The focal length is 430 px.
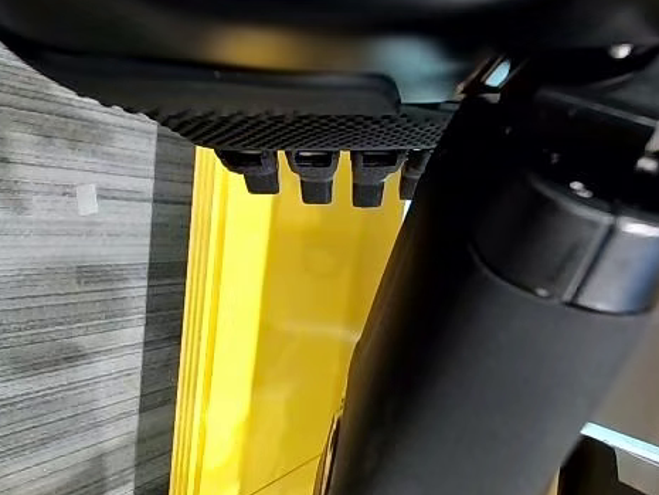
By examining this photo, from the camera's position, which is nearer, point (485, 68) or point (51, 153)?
point (485, 68)

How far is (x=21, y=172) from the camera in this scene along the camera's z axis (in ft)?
1.772

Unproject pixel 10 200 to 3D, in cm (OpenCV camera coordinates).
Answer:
(-38.6, -5.7, 53.7)

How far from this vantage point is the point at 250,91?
6.2 cm

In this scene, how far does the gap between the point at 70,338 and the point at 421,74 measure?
2.246 ft

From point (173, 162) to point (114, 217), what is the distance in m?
0.121

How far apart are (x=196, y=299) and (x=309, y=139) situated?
48.9 centimetres

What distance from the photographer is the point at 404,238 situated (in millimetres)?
64

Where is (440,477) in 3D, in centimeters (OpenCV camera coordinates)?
(1.7, 3.6, 6.7)

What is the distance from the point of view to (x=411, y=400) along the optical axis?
6.2 centimetres

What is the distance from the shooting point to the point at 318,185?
0.193 meters

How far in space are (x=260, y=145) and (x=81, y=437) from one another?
2.324 ft

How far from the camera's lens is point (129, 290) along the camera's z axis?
2.171ft

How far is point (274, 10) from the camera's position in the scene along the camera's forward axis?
0.158ft

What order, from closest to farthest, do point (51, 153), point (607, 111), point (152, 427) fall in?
point (607, 111) < point (51, 153) < point (152, 427)

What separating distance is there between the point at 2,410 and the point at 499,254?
70.9cm

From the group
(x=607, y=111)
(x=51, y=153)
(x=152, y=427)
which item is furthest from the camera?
(x=152, y=427)

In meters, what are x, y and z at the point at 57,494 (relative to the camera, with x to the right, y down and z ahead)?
(-0.386, 0.351, 0.637)

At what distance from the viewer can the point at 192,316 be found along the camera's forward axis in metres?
0.562

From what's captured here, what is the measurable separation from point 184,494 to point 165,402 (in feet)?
0.605

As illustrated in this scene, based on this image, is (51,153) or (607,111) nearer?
(607,111)

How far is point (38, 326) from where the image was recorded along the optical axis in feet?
1.919

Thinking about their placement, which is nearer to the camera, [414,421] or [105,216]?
[414,421]
